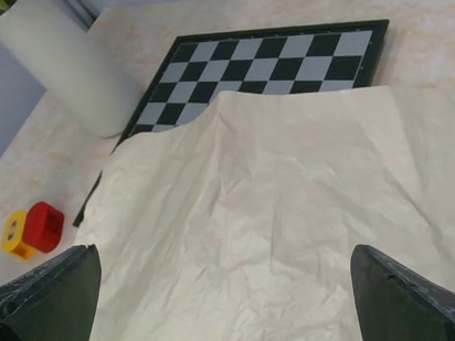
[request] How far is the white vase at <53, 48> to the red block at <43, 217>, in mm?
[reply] 214mm
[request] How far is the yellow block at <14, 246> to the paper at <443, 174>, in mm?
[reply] 515mm
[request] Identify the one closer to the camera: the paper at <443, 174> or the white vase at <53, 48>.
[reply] the paper
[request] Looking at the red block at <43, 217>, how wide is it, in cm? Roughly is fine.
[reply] 5cm
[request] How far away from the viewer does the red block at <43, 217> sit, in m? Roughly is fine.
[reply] 0.62m
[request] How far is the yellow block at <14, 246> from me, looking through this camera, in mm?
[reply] 615mm
